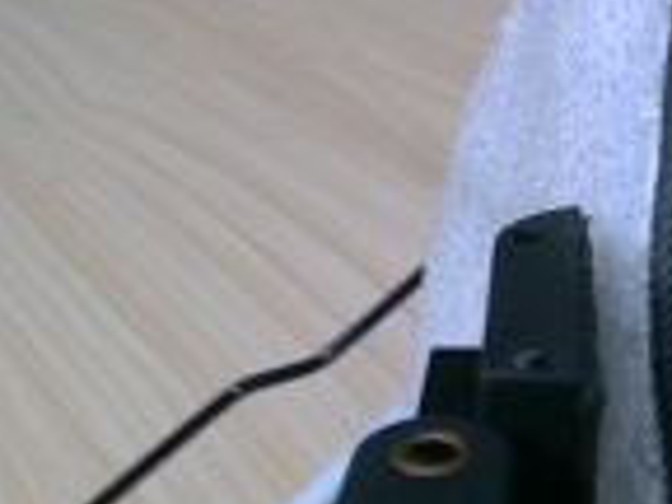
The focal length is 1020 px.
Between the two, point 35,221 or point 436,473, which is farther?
point 35,221

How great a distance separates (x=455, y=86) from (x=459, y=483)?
258 mm

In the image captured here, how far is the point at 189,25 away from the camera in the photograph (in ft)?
1.294

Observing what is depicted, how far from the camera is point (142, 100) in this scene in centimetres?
37.3

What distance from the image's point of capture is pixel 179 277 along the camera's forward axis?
11.99 inches

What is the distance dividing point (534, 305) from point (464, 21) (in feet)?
0.861

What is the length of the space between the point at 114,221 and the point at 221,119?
48 millimetres

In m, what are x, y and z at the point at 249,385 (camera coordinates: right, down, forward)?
(-0.020, 0.034, 0.267)

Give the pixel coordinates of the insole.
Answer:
(576,151)

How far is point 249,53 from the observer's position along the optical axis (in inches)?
14.43

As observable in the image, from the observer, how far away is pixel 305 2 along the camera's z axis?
1.227 feet

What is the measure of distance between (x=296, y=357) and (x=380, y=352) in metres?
0.023

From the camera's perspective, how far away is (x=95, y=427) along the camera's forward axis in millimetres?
279

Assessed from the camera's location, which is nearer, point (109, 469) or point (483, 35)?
point (109, 469)

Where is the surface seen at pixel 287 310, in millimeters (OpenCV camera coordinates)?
(-12, 15, 279)

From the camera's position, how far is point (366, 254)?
0.919ft

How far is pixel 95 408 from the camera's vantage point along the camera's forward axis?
284 millimetres
